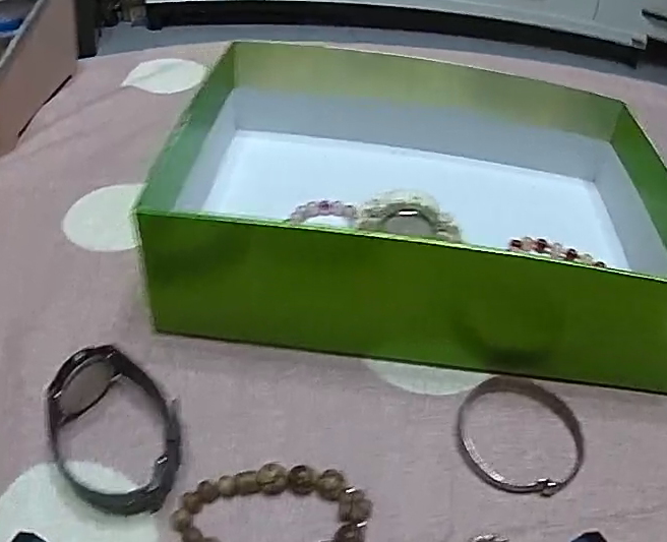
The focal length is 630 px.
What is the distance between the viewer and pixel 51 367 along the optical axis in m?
0.27

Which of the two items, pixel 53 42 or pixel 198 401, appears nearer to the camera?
pixel 198 401

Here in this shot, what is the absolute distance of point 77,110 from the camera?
46.6 cm

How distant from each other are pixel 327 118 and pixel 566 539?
31.6 cm

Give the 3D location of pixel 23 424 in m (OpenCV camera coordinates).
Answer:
(-0.138, 0.065, 0.248)

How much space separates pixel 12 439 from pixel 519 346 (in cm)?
23.4

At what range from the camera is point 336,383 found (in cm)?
28.3

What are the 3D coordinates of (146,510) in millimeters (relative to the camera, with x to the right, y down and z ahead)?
(-73, 93, 224)

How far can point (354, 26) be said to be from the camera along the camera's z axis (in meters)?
1.89

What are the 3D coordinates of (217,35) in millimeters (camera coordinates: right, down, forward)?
(-340, -721, 1777)

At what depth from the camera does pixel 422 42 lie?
1859 millimetres

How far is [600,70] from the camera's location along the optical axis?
1.94m

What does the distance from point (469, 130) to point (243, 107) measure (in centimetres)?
15.9

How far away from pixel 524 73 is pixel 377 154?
0.825ft

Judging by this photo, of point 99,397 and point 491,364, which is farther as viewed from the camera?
point 491,364

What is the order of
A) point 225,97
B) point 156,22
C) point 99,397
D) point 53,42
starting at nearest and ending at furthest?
1. point 99,397
2. point 225,97
3. point 53,42
4. point 156,22

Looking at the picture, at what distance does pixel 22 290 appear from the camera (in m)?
0.31

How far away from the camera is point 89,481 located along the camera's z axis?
232mm

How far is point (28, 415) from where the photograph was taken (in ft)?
0.82

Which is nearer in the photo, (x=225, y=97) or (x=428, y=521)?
(x=428, y=521)

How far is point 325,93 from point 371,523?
11.53 inches

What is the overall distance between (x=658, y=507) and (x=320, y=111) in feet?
1.07

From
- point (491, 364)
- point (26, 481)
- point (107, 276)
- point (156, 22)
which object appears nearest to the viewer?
point (26, 481)
